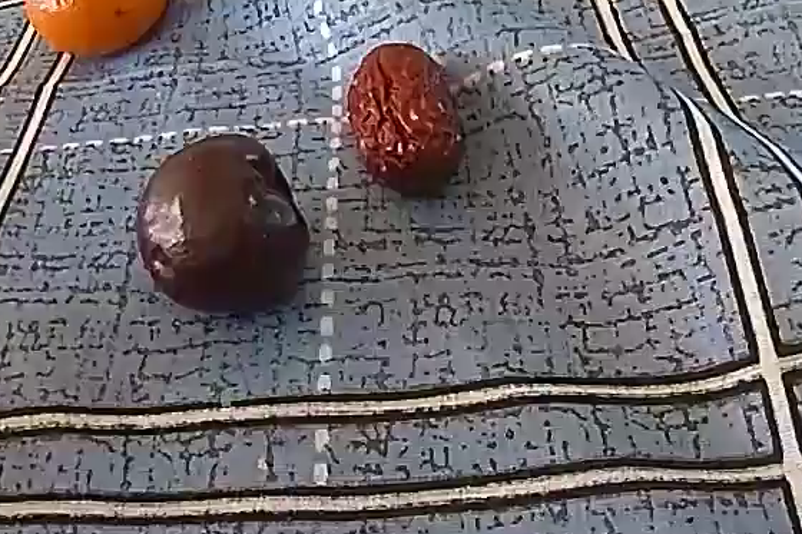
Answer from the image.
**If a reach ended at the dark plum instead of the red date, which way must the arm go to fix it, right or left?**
Right.

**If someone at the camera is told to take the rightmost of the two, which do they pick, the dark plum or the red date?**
The red date.

